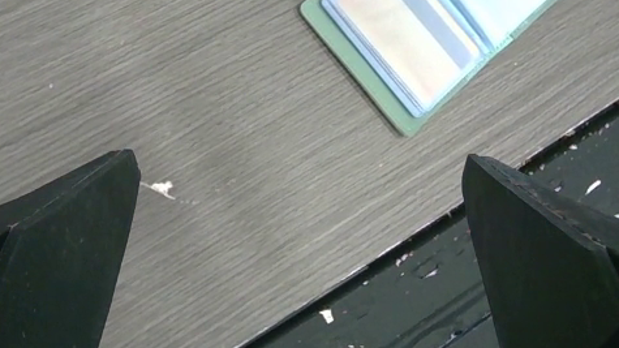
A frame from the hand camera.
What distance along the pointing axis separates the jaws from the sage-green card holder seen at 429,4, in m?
Roughly 0.187 m.
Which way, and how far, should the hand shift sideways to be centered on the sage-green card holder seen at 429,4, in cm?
7.9 cm to the right, approximately.
